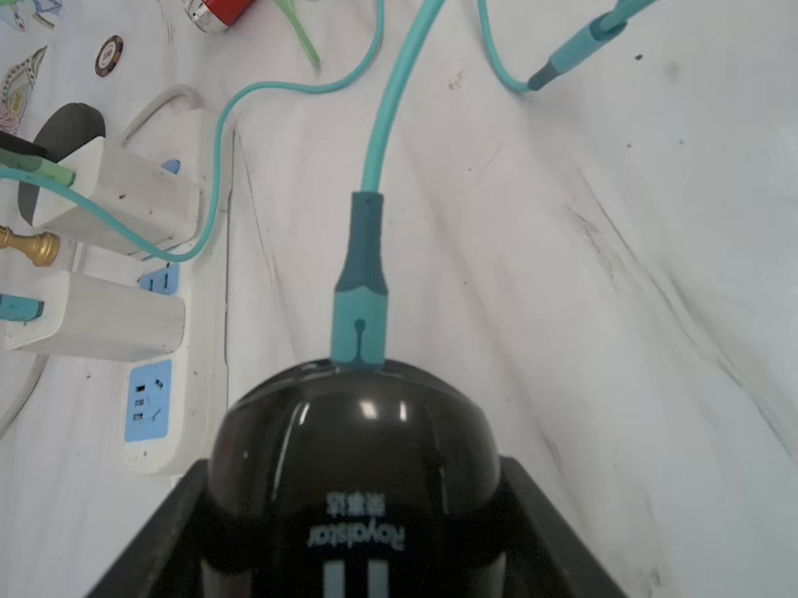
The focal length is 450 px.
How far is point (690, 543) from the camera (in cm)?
12.8
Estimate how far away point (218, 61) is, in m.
0.33
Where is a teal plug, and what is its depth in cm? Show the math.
Pixel: (358, 333)
Edge pixels: (357, 368), (366, 192)
Span in pixels = √((366 - 357)² + (368 - 192)²) = 176 px
True span ≈ 3.1 cm
Distance = focal length × true span / span in pixels = 450 × 3.1 / 176 = 7.9 cm
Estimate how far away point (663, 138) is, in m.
0.16
